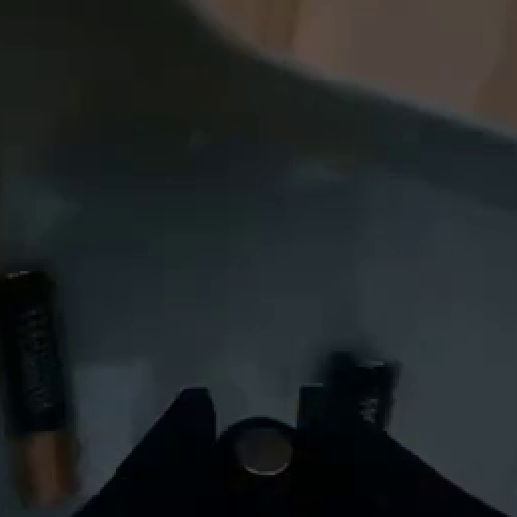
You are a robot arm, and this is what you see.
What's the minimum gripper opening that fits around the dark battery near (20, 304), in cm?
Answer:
1.4 centimeters
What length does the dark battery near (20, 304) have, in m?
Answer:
0.055 meters
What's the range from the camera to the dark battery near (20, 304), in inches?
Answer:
5.5 inches
